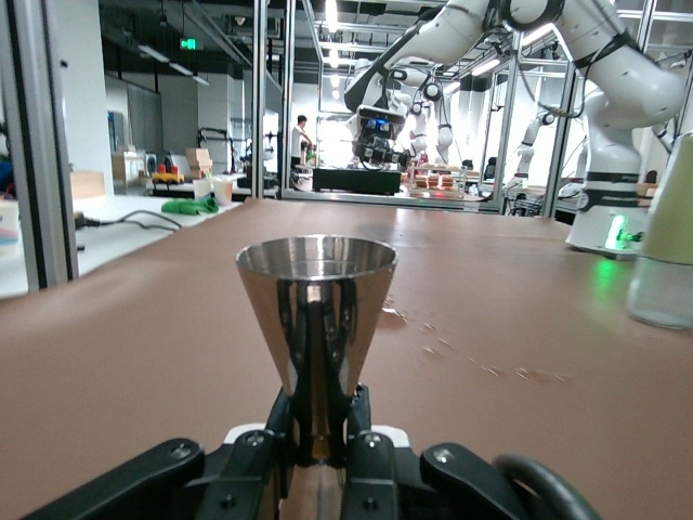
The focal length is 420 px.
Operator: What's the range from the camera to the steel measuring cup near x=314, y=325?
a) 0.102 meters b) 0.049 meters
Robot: a
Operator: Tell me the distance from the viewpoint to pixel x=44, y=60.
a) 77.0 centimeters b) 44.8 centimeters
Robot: b
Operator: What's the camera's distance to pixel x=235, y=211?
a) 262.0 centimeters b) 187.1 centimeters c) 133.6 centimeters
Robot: c
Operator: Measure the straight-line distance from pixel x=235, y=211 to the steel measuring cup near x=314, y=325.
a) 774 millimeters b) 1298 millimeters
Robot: b
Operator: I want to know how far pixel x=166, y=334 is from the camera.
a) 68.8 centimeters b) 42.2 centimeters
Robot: b
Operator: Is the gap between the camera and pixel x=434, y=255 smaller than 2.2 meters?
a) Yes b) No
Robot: a
